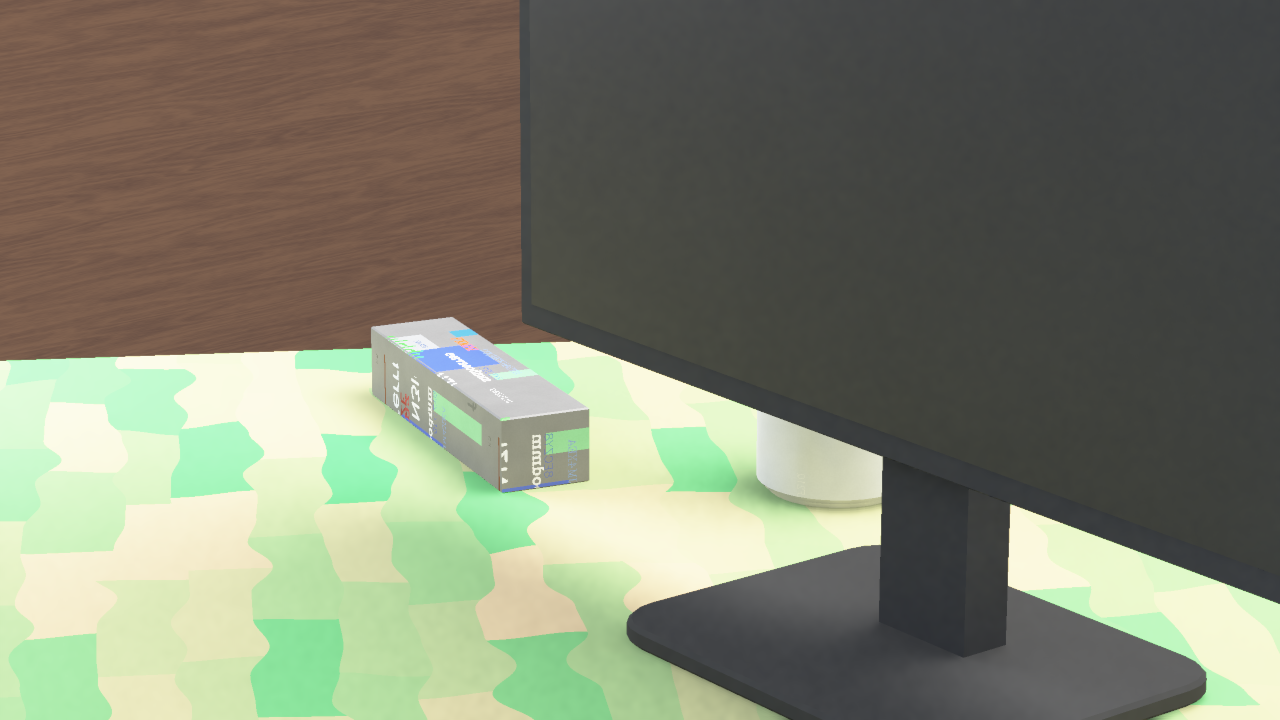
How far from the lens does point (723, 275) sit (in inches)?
61.87

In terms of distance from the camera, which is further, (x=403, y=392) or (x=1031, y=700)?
(x=403, y=392)

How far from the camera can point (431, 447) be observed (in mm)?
1813

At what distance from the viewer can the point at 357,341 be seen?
4.618 meters

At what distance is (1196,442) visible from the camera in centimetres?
135.3

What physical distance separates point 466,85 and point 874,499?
9.784 feet

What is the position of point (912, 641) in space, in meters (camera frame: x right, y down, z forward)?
(0.119, 0.123, 1.519)

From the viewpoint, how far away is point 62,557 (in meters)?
1.650

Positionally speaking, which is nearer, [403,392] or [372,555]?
[372,555]

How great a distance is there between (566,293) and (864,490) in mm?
180

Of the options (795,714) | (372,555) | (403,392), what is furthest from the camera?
(403,392)

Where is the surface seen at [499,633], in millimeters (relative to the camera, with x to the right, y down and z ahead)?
(-63, 122, 1555)

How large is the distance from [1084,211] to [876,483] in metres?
0.362

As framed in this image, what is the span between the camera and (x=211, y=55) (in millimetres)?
4360

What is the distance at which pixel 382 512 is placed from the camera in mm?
1713

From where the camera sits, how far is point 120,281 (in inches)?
170.92

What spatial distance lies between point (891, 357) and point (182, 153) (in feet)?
9.728

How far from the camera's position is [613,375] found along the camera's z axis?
1.938 metres

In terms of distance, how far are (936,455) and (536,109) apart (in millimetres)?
303

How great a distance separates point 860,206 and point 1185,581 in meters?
0.269

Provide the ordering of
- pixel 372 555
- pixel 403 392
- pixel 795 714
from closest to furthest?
pixel 795 714, pixel 372 555, pixel 403 392

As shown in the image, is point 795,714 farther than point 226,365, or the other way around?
point 226,365

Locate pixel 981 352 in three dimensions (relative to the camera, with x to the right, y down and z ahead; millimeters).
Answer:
(142, -3, 1442)
